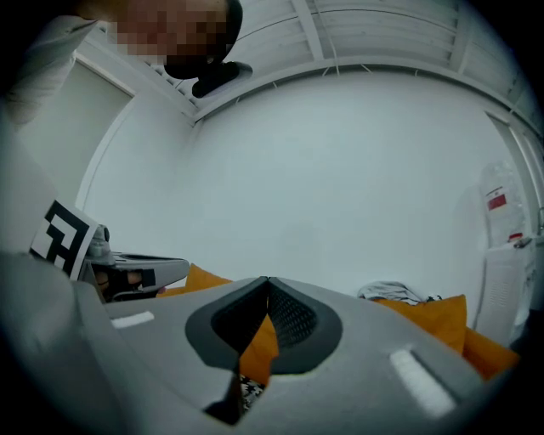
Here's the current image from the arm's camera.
[request] How do point column 161, row 158 and point column 383, row 164 compare, which is closer to the camera?
[reply] Point column 383, row 164
[request] How far off is point column 191, row 126 from whoever took this picture? Give it in millimetres.
[reply] Around 1555mm
[request] Need depth of point column 225, row 122 from the camera. Give it in millimetres.
[reply] Around 1294mm
[request] Tell me the depth offset from point column 164, row 285 to point column 276, row 274. Give it in millimetres.
[reply] Around 552mm
[request] Point column 276, row 274 and point column 164, row 285: distance? Give it in millimetres.
[reply] Around 621mm
[request] What's the z-distance of point column 342, row 192 from the camera? Give it in millimetres.
[reply] Around 633mm
[request] I'm wondering how far point column 161, row 158 is from point column 383, row 164. Give it in millimetres.
[reply] Around 2136mm
